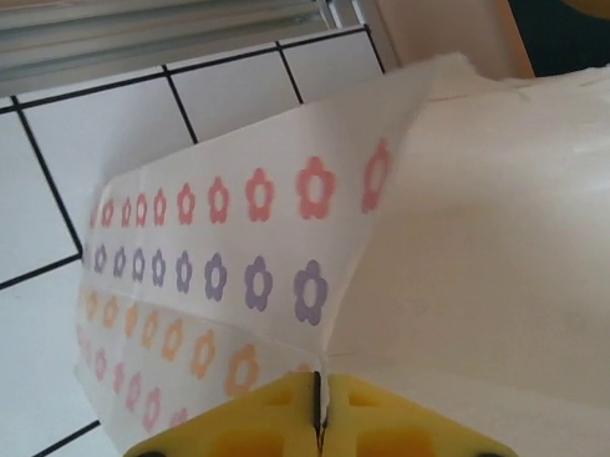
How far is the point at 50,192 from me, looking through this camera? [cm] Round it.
31 cm.
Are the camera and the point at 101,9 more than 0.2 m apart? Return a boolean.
True
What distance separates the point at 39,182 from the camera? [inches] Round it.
12 in.
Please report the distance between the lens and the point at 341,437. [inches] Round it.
3 in.
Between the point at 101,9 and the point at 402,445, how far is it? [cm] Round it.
36 cm.
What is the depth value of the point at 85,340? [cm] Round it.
28 cm.
